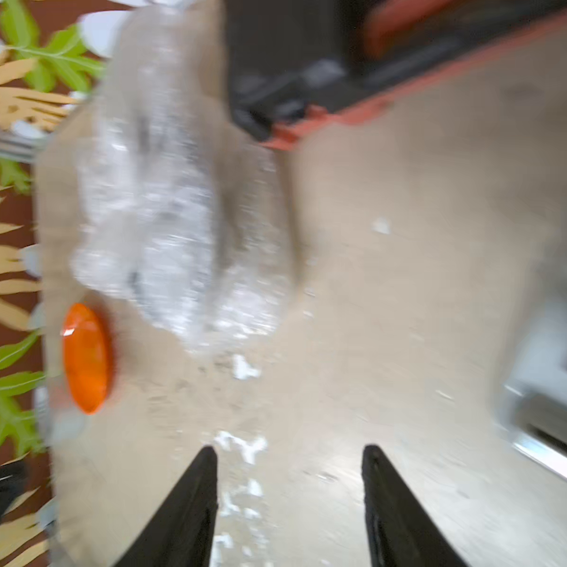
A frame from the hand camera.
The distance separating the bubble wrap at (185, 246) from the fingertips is 150 millimetres.
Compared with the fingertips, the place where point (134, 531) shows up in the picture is lower.
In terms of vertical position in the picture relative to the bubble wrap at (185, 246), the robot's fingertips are further down.
